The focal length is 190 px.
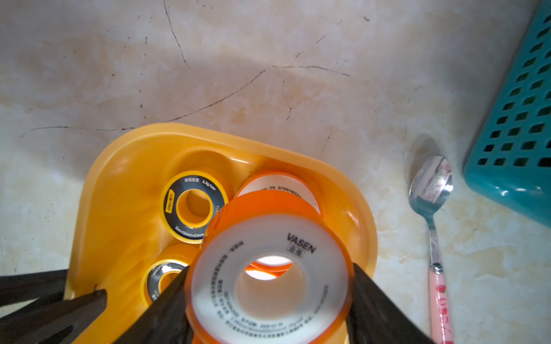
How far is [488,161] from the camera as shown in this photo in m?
0.147

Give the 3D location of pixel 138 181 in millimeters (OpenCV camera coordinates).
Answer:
(-95, 10, 140)

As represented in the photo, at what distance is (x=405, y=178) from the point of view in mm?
172

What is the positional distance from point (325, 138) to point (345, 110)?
0.092ft

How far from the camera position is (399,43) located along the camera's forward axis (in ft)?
0.534

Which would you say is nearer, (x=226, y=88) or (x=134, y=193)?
(x=134, y=193)

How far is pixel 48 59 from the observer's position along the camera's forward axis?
162 mm

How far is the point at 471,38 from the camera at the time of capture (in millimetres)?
162

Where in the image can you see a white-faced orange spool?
[269, 276]

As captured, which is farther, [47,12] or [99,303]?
[47,12]

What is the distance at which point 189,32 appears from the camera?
0.161 meters

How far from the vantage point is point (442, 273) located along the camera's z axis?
172mm

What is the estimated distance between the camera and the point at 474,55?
16.3 centimetres

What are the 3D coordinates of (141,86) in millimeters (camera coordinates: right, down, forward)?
(-110, -64, 165)

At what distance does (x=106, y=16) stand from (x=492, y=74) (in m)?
0.329

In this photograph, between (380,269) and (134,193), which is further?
(380,269)

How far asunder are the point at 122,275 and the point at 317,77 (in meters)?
0.216

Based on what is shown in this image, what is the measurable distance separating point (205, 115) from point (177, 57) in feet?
0.165
